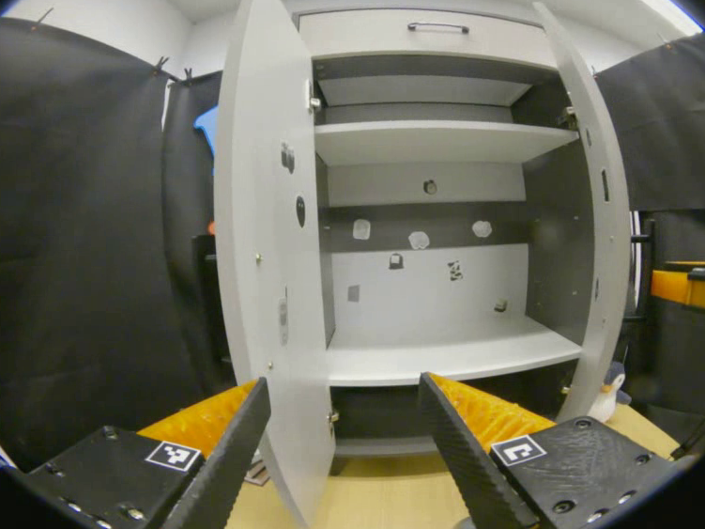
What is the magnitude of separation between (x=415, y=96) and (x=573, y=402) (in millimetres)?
785

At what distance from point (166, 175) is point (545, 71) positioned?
43.94 inches

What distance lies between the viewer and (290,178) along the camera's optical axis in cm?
29.4

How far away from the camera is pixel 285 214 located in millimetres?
278

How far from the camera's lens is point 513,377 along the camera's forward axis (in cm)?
65.3

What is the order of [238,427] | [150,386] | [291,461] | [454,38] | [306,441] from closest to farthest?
[238,427]
[291,461]
[306,441]
[454,38]
[150,386]

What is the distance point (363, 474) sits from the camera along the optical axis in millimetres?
503

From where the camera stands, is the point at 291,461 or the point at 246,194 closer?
the point at 246,194

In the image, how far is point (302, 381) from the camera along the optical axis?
30.2cm

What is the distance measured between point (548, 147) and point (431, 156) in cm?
25.7

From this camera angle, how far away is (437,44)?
349mm

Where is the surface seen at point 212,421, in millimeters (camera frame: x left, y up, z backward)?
(57, -75, -99)

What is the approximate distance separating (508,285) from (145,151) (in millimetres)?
1142

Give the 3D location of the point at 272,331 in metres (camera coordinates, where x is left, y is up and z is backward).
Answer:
(0.064, -0.062, -0.231)

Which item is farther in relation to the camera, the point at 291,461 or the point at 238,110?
the point at 291,461

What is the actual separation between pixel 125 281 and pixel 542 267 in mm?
1085

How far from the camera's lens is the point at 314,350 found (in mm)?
361

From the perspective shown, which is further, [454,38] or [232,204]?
[454,38]

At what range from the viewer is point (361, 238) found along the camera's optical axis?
67.4 cm

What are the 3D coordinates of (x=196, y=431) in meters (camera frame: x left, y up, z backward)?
(0.060, -0.076, -0.089)

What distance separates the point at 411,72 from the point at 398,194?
0.309m

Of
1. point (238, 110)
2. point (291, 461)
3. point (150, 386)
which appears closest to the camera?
point (238, 110)

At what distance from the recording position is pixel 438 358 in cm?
49.6
